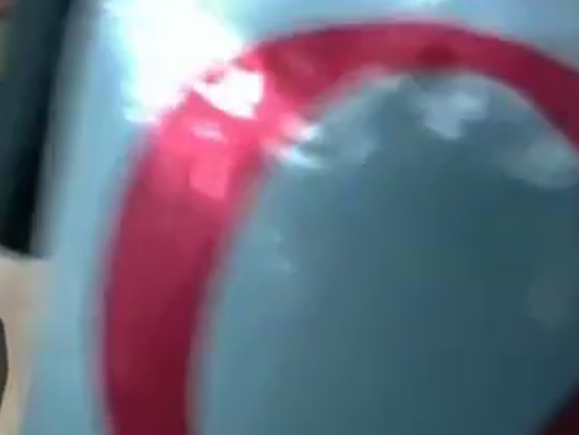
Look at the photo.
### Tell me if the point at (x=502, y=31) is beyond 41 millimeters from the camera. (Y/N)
Y

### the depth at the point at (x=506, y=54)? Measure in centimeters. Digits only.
5.2

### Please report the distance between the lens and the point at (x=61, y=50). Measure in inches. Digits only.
2.8

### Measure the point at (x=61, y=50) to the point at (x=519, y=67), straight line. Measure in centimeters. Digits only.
4.5

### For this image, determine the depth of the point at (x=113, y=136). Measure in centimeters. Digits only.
5.5

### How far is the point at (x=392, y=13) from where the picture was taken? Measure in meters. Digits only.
0.052

